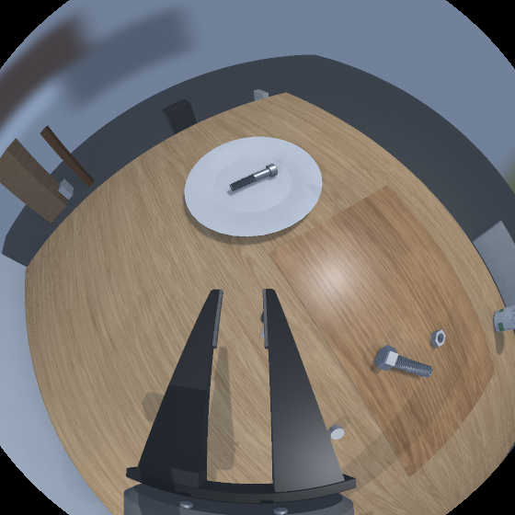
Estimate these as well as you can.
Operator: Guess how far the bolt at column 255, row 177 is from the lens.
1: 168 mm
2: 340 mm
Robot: 2
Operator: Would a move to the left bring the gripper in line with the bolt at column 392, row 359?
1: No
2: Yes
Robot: 1
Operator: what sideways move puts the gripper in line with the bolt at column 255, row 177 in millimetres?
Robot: 9 mm right
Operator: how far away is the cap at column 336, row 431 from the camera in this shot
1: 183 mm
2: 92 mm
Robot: 1
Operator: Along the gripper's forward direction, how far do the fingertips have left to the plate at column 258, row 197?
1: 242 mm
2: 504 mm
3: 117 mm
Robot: 1
